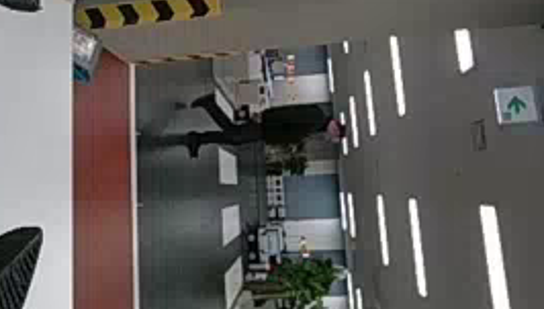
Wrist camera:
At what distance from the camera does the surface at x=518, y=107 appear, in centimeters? 297.1 centimeters
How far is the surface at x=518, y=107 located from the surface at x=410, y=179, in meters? 3.543 meters
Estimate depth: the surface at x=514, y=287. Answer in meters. 3.661 meters
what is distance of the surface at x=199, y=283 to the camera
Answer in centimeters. 488.9 centimeters
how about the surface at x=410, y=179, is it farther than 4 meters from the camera Yes
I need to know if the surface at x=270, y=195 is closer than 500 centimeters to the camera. No
